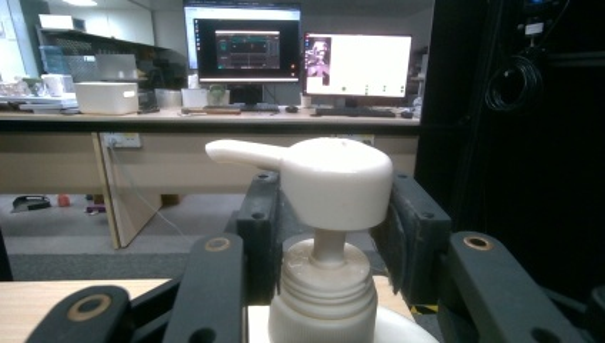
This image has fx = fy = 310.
Prompt: Depth of the spot at (207, 225) from the viewer?
Response: 1.97m

Prompt: Depth of the spot at (341, 292) from the viewer?
Response: 0.09m

Prompt: Depth of the spot at (83, 126) from the viewer?
Response: 1.04m

Prompt: Depth of the spot at (23, 52) from the viewer?
Response: 4.27m

